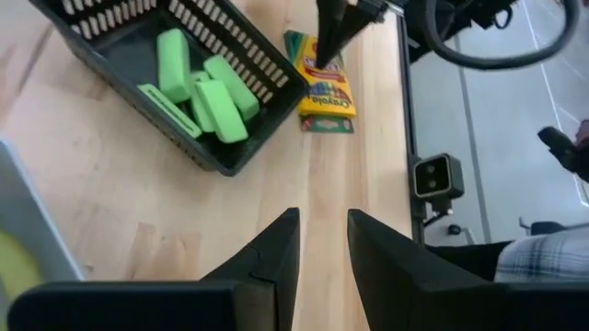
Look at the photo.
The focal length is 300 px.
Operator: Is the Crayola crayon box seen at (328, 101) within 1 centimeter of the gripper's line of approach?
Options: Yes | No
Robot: No
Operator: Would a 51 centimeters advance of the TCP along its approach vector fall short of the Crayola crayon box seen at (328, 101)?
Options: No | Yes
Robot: No
